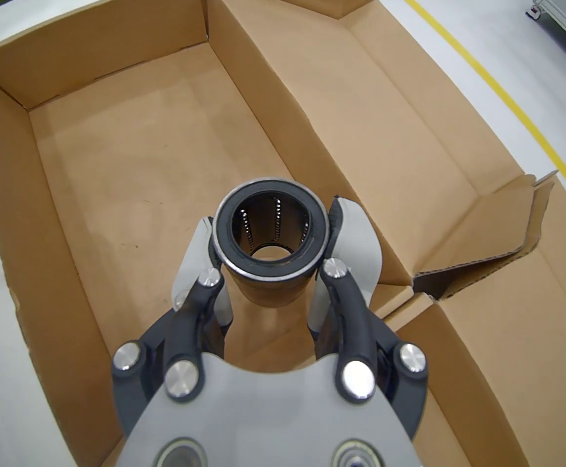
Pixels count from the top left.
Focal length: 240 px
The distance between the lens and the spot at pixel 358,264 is 98 millimetres.
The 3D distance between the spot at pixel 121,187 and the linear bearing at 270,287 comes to 186 millimetres.
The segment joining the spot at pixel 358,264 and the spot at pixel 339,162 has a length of 91 millimetres.
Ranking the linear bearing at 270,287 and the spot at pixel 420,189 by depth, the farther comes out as the spot at pixel 420,189.
